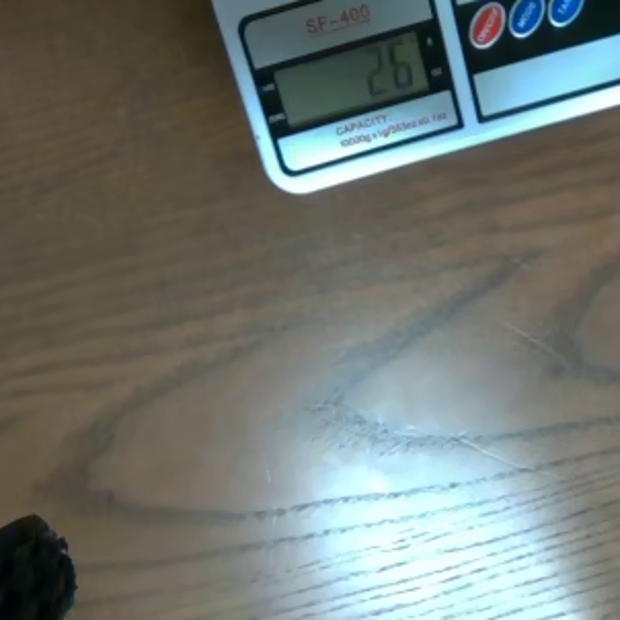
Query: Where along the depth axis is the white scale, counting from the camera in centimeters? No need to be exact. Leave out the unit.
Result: 23
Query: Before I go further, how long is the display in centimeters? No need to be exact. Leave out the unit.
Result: 5
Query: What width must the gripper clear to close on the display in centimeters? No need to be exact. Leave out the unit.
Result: 2
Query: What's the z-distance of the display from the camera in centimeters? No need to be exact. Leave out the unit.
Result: 23
